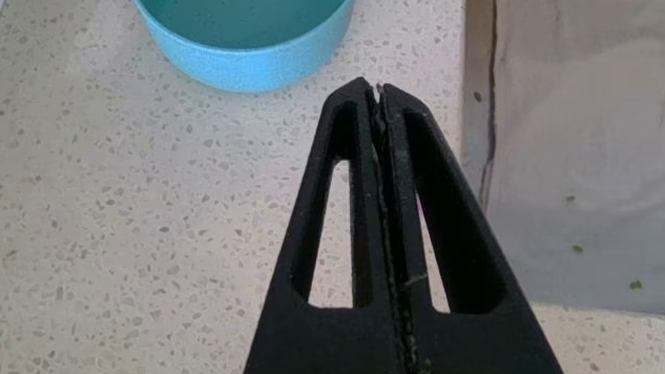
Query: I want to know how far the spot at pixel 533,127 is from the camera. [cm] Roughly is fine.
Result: 42cm
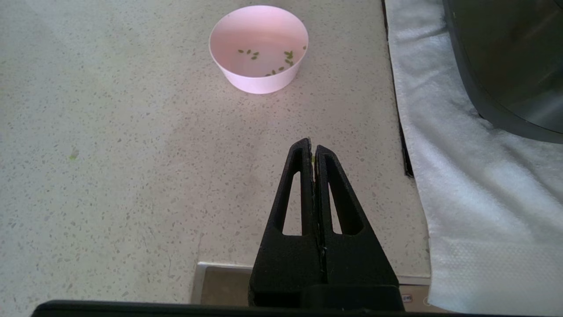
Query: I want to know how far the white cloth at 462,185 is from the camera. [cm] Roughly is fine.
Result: 31cm
